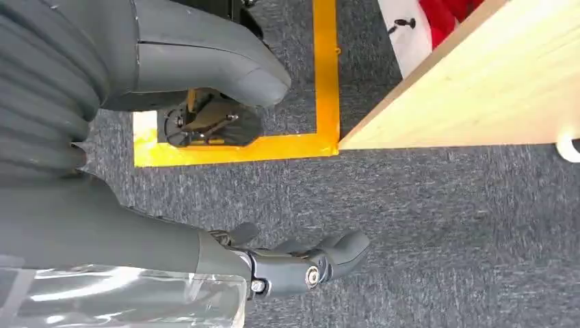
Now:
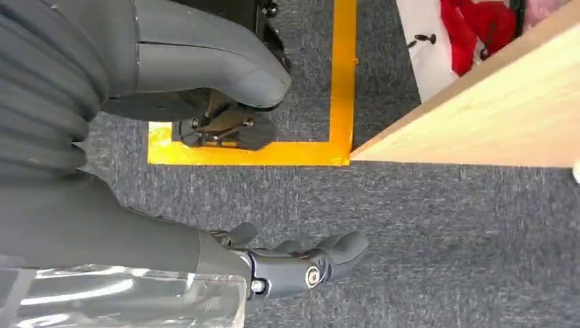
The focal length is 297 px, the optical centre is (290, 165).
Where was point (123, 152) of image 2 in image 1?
[108, 157]
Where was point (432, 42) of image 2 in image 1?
[412, 26]
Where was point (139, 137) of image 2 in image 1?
[124, 141]
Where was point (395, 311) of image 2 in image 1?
[394, 297]
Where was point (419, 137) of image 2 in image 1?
[404, 117]
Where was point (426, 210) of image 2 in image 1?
[417, 194]
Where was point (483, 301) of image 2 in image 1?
[480, 280]
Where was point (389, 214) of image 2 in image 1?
[381, 201]
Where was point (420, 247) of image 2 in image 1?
[415, 231]
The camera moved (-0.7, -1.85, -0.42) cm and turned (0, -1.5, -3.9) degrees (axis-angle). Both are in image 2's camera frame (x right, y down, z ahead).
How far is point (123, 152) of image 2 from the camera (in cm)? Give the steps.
Match in image 1: (108, 157)
Lens distortion: small
Without the rotation = (108, 157) rotated by (0, 1.5, 3.9) degrees = (119, 145)
Shift in y = 145 - 152 = -7 px, too small to triangulate
Depth ≈ 77.7 cm
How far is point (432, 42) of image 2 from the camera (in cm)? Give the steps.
Match in image 1: (412, 26)
Lens distortion: small
Without the rotation = (412, 26) rotated by (0, 1.5, 3.9) degrees = (431, 33)
Shift in y = 33 - 42 = -9 px, too small to triangulate
Depth ≈ 68.6 cm
